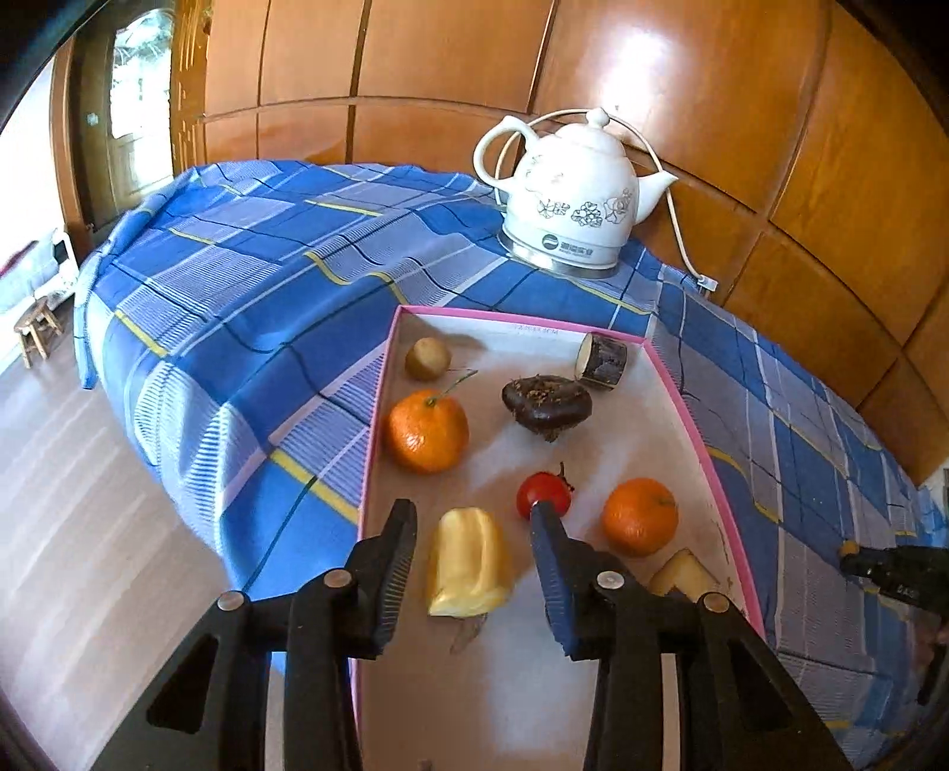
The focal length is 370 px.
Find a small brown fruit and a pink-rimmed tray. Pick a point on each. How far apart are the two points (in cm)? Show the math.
Small brown fruit: at (427, 357), depth ≈ 21.0 cm
Pink-rimmed tray: at (682, 410), depth ≈ 20.9 cm
Difference in the image plane ≈ 16.6 cm
Depth difference = 21.0 - 20.9 = 0.1 cm
Distance = √(difference in the image plane² + depth difference²) = √(16.6² + 0.1²) = 16.6 cm
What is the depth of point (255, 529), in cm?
15.4
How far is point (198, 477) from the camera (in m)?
0.16
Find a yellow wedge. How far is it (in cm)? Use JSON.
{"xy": [682, 576], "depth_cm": 13.4}
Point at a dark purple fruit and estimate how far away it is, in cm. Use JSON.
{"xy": [547, 407], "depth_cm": 18.9}
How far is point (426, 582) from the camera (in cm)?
14.3
